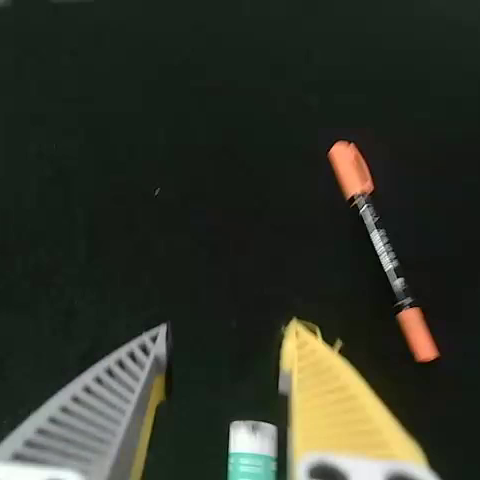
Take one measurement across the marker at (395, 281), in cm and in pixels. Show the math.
Real span ≈ 14.6 cm
Edge pixels: (339, 141), (427, 361)
Span in pixels = √((427 - 339)² + (361 - 141)²) = 237 px
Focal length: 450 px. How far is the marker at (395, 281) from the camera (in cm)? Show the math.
Depth = focal length × real span / span in pixels = 450 × 14.6 / 237 = 27.7 cm
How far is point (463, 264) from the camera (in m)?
0.27
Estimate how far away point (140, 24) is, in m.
0.38
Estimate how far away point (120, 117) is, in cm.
32.1
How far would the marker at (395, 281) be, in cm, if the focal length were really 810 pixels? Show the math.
Depth = focal length × real span / span in pixels = 810 × 14.6 / 237 = 49.9 cm
